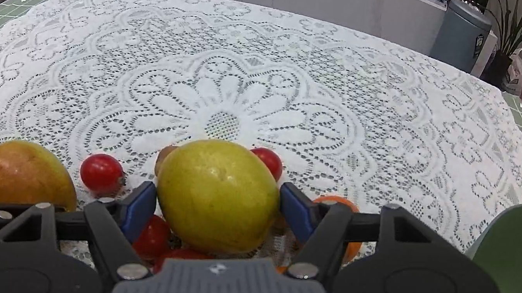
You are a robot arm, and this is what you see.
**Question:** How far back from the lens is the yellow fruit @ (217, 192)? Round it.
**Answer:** Depth: 12 centimeters.

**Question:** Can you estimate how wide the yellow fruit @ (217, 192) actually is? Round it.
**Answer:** About 6 centimeters.

